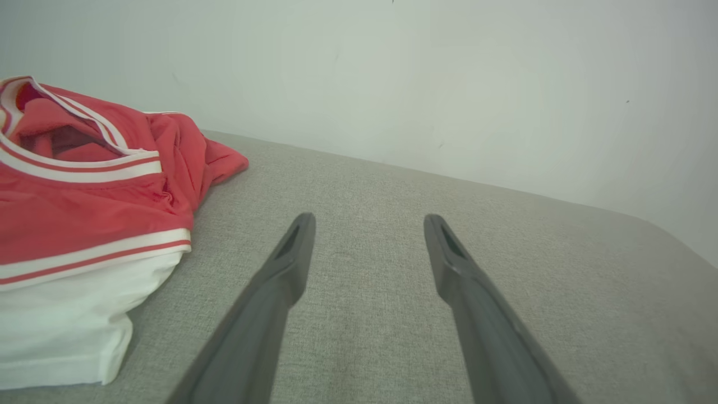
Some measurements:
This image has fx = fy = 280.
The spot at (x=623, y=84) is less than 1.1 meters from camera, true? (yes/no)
Yes.

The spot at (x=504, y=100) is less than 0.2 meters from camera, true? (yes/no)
No.

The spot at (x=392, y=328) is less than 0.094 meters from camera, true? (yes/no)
No.

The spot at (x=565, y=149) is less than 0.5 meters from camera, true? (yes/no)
No.

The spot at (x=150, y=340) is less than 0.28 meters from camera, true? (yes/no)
Yes.

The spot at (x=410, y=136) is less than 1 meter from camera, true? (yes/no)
Yes.

